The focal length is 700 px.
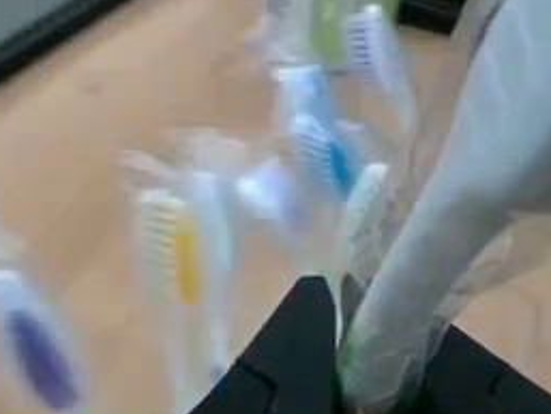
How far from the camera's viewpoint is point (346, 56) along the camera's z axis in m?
0.521

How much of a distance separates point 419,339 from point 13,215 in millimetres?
367

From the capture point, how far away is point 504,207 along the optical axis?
2.43 inches

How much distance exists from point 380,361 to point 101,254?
1.072 ft

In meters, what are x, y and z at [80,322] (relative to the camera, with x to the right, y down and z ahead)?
(-0.097, 0.058, 0.350)

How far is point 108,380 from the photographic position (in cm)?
32.7

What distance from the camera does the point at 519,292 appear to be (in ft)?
1.239

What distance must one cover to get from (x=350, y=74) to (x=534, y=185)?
48.1 centimetres

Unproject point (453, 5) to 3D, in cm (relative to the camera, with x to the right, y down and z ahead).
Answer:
(15.3, -17.3, 58.9)

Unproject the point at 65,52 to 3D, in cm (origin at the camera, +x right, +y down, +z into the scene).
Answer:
(-16.2, -11.9, 53.3)

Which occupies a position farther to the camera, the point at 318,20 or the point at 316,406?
the point at 318,20

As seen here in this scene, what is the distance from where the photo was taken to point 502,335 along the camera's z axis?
0.356 meters

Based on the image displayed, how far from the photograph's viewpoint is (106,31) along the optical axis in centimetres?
55.8

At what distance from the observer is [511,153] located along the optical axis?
5.9 cm

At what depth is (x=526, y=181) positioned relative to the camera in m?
0.059

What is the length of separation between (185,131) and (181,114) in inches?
0.80

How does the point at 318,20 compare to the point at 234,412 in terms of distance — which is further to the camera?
the point at 318,20

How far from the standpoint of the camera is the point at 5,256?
37.9cm

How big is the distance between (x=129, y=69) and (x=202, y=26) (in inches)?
3.37

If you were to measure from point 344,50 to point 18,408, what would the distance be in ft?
1.099
